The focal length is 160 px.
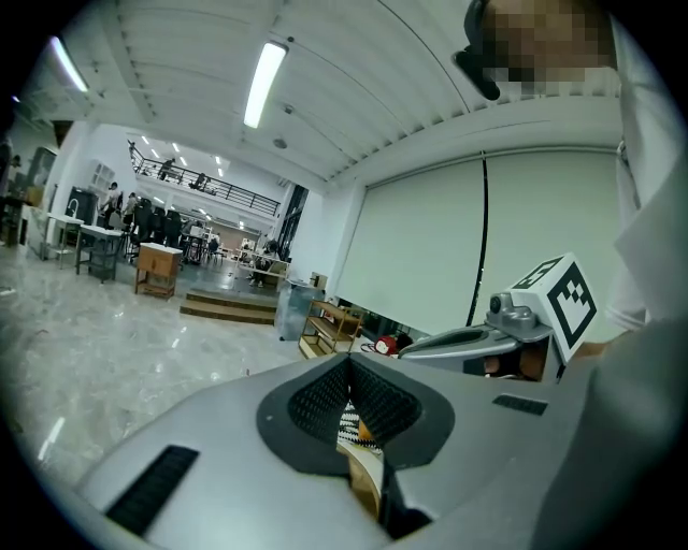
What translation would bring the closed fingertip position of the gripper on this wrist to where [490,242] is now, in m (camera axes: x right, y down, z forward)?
(1.168, -0.303, 0.929)

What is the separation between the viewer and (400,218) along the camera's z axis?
5.980ft

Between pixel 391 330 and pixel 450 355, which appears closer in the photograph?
pixel 450 355

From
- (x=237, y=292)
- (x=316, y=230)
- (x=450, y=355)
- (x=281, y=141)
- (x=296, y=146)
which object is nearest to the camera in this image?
(x=450, y=355)

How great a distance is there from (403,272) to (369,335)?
0.897 meters

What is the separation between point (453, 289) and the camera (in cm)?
124.3

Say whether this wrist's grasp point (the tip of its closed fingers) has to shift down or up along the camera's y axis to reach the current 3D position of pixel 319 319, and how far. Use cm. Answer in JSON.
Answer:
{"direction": "down", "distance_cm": 54.1}

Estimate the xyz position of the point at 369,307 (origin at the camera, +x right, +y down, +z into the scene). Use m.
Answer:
(0.288, 0.422, 1.919)

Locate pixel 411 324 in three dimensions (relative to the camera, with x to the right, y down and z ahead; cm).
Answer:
(64.0, 50.8, 147.3)

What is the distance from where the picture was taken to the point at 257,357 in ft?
4.803

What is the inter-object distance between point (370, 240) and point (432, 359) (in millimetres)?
2112

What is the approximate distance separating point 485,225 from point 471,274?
0.444m

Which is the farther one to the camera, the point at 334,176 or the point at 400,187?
the point at 334,176

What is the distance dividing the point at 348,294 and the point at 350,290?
0.069m

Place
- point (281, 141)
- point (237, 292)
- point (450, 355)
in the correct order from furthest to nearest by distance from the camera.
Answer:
point (237, 292) → point (281, 141) → point (450, 355)

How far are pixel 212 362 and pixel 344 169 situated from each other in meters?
3.240

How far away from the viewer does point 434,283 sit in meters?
1.381

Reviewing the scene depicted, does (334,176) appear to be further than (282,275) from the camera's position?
No

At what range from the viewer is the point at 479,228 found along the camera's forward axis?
1.120m

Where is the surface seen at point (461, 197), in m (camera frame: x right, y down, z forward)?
(1.112, -0.729, 1.270)

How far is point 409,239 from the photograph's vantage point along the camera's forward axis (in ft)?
5.516

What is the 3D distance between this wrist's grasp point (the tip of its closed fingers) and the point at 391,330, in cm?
182.4

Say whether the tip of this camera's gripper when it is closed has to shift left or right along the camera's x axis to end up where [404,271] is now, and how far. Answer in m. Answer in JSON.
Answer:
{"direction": "right", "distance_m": 0.619}

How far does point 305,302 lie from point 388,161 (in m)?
2.110

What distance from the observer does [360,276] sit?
213.8cm

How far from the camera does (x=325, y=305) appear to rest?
6.348 feet

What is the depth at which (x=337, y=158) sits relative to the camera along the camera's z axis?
2.305 meters
